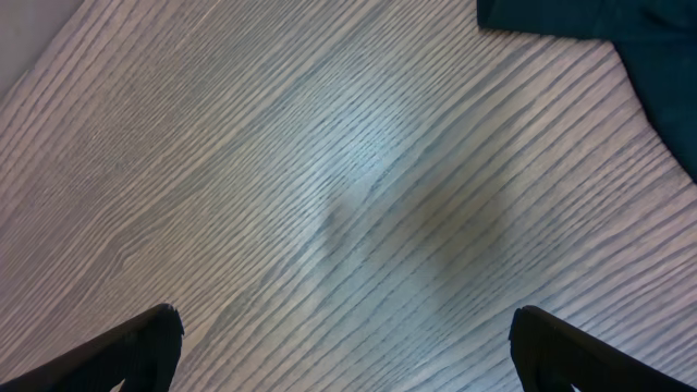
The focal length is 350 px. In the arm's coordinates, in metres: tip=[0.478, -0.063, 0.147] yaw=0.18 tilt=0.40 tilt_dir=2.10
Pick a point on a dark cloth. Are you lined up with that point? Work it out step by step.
Dark cloth: pixel (649, 26)
Where the gripper would land: (377, 233)
Error right in the picture ≈ 0.160 m
Error up in the picture ≈ 0.129 m
Picture right, in the arm's axes = (cos(yaw), sin(yaw)) = (cos(0.18), sin(0.18)) = (0.984, 0.179)
Picture up, in the arm's axes = (-sin(yaw), cos(yaw)) = (-0.179, 0.984)
Move = error right × picture right + error up × picture up = 0.160 × (0.984, 0.179) + 0.129 × (-0.179, 0.984) = (0.134, 0.156) m
Target = tip + move = (0.478, -0.063) + (0.134, 0.156) = (0.612, 0.093) m
Distance to move = √(0.134² + 0.156²) = 0.206 m
Lined up (within 0.02 m)? 0.206 ≥ 0.02, so no
